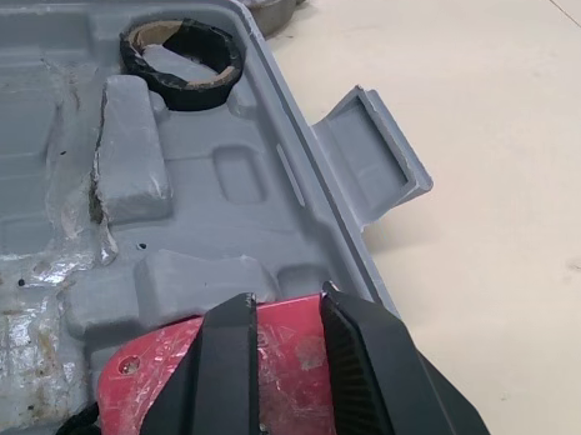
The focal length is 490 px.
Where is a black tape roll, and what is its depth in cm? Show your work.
Pixel: (198, 41)
Edge pixels: (124, 65), (243, 65)
Size in the image = 243 - 124 = 119 px
Physical size ≈ 4.1 cm
Depth = focal length × physical size / size in the image = 490 × 4.1 / 119 = 16.9 cm
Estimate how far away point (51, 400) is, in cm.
10.6
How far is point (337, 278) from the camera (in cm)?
13.0
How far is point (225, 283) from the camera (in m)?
0.119
